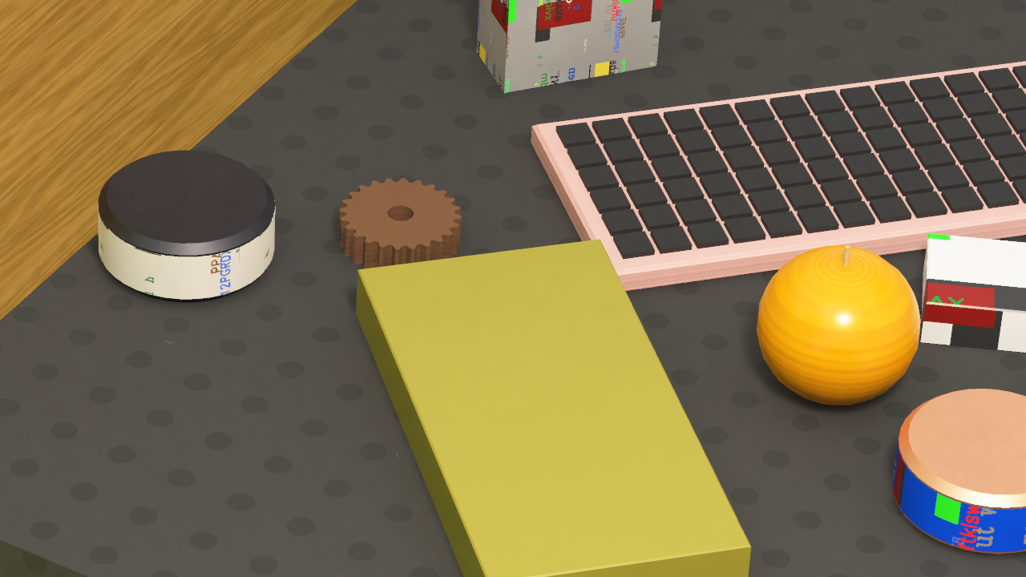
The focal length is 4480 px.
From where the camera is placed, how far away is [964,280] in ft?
7.043

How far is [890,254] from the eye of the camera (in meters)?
2.203

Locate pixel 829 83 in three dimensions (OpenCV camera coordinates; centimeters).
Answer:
(16.4, -10.6, 232.1)

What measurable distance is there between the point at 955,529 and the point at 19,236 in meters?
0.802

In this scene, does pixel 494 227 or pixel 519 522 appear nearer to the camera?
pixel 519 522

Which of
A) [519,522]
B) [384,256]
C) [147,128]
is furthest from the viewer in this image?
[147,128]

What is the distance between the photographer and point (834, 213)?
220.4 cm

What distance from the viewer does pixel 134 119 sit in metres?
2.715

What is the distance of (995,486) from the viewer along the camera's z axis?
2.006m

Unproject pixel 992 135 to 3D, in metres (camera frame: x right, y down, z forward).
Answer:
(0.242, -0.077, 2.263)

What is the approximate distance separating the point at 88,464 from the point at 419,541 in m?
0.158

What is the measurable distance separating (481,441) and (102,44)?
0.696 meters

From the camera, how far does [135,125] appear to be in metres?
2.720

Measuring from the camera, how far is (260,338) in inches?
83.60

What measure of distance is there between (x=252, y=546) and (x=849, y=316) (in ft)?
0.969

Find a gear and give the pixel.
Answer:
[398, 223]

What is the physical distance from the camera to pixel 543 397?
205.3 centimetres
